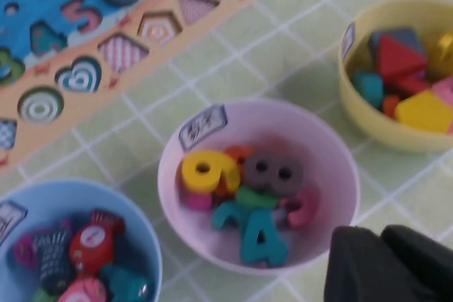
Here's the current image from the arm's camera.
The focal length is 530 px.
> In the camera image, which one lacks the other on its left side: the red triangle located at (399, 61) or the white handwritten label located at (9, 213)?
the white handwritten label
> Which side should I shove the board located at (15, 56) from, left or right, so it slides out of the frame across the closer side edge?
right
> After rotating the image 180 degrees, is the white handwritten label located at (9, 213) on the left or right of the red triangle located at (399, 61)?
right
> With the white-pink bowl located at (280, 126) in the right hand and the white handwritten label located at (9, 213) in the left, each pinched across its width, which hand has the smaller gap between its fingers, right arm or left arm?
left arm
> When resizing the outline of the white-pink bowl located at (280, 126) to match the white handwritten label located at (9, 213), would a scale factor below 1 be an error?
no
